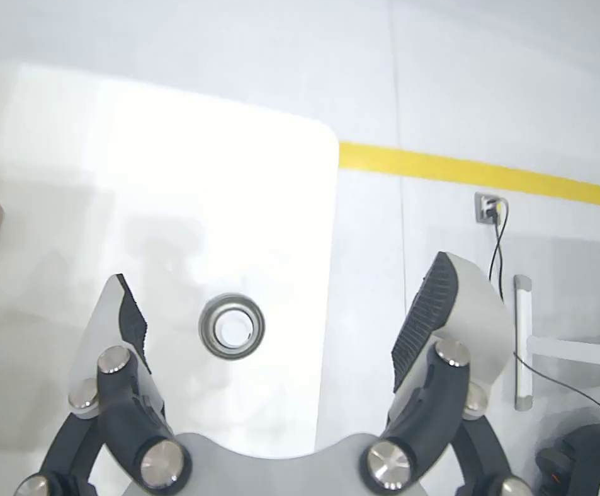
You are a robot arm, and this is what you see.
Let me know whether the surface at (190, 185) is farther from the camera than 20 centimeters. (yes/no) yes
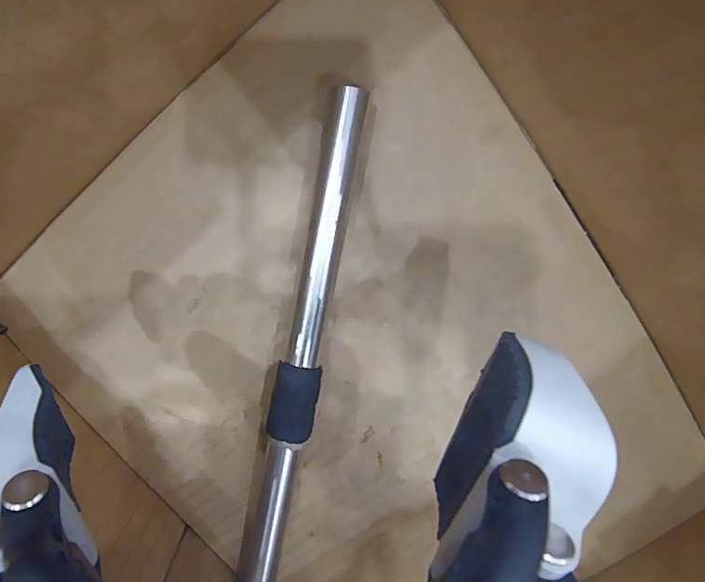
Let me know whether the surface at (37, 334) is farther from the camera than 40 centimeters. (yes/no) no
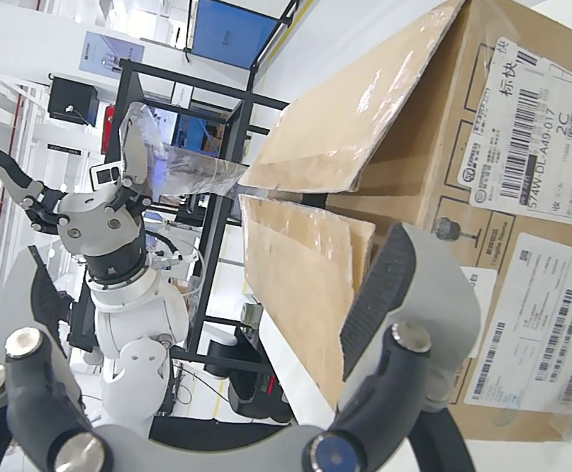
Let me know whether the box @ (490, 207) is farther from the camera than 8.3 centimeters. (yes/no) yes
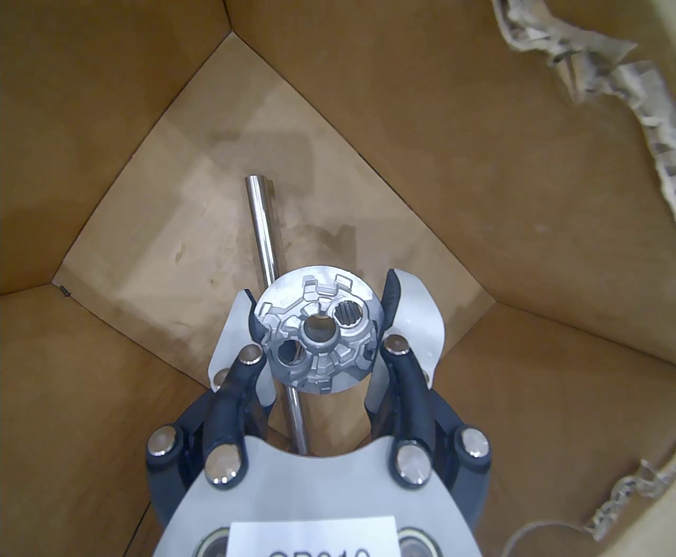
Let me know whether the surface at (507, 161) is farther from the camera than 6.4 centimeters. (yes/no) yes
